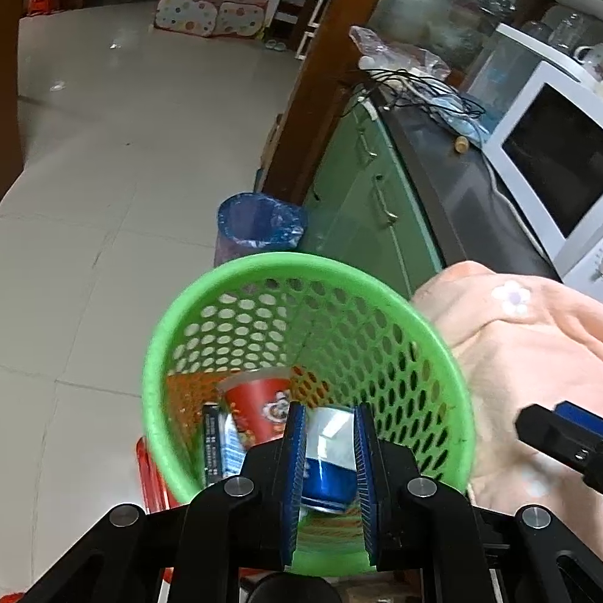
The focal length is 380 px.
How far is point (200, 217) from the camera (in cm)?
132.0
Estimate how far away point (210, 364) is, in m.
0.364
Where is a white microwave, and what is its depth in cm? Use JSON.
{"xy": [602, 188], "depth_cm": 38.2}
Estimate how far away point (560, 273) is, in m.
0.448
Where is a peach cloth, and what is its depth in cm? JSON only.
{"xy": [540, 352], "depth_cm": 33.7}
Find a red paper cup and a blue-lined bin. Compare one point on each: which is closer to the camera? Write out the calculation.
Red paper cup: at (260, 406), depth ≈ 37.7 cm
Blue-lined bin: at (260, 225), depth ≈ 114.7 cm
Compare the depths: 37.7 < 114.7
Closer: red paper cup
